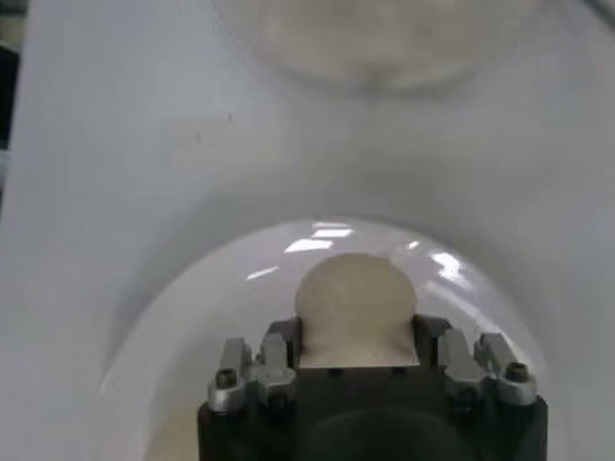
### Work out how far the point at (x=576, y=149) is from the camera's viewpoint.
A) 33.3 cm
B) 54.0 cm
A

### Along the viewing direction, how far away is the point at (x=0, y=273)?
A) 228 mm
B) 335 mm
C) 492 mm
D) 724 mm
B

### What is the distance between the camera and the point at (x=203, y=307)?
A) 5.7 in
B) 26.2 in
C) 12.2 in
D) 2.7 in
C

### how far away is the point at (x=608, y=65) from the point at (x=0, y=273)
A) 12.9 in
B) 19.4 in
B

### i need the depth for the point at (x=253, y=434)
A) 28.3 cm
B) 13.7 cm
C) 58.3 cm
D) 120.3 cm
B

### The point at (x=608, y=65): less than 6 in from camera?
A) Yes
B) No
B

